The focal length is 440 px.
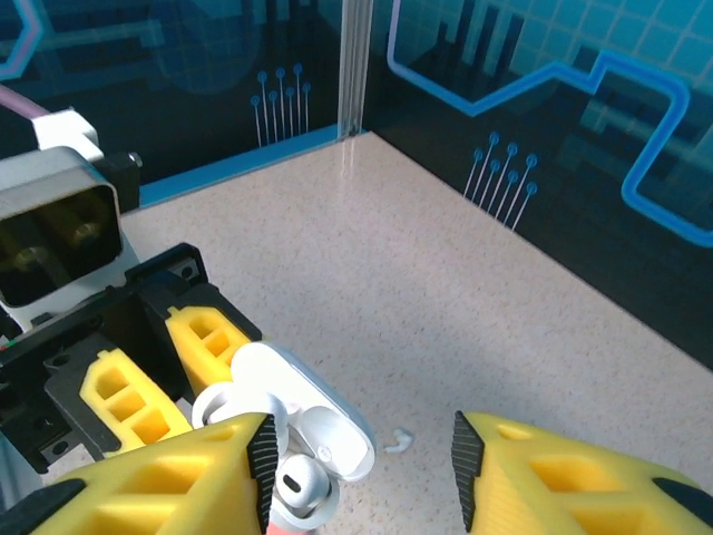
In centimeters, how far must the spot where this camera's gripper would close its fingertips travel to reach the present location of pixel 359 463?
5.7

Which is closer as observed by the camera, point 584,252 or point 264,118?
point 584,252

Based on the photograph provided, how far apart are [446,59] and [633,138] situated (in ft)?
1.05

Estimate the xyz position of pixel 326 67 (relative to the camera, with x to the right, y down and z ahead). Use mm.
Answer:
(-61, -401, 851)

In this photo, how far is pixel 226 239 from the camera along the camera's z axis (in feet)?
2.19

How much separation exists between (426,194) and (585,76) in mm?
308

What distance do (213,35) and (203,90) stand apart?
89 millimetres

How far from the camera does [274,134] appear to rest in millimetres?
872

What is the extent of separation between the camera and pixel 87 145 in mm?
163

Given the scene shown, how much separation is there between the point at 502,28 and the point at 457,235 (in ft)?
1.01

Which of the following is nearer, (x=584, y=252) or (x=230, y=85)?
(x=584, y=252)

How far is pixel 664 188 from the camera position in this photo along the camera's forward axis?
53.0 cm

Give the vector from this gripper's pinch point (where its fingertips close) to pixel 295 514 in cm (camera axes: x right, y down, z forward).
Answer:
(-2.2, 4.5, 4.9)

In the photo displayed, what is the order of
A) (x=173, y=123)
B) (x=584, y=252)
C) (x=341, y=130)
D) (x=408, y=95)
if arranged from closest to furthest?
(x=584, y=252), (x=173, y=123), (x=408, y=95), (x=341, y=130)

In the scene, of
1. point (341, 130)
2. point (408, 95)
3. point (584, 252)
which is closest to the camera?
point (584, 252)

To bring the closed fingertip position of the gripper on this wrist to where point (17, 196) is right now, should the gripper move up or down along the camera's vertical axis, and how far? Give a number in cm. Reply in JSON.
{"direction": "up", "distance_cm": 5.6}

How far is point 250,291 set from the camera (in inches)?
23.61

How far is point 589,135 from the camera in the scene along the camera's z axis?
0.58 m

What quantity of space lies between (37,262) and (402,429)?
1.364ft

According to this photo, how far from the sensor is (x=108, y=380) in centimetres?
15.7

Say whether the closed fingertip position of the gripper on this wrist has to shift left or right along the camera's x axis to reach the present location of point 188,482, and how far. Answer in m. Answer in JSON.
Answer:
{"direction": "left", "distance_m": 0.029}

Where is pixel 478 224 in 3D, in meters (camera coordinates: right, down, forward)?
(0.204, -0.080, 0.739)

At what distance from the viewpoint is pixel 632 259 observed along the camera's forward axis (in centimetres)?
59.3

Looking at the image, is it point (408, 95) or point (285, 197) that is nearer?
point (285, 197)

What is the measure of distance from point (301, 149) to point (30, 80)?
44.5cm

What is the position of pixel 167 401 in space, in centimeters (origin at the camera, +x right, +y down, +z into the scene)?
(-6.7, 4.5, 15.2)

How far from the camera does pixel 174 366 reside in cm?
19.6
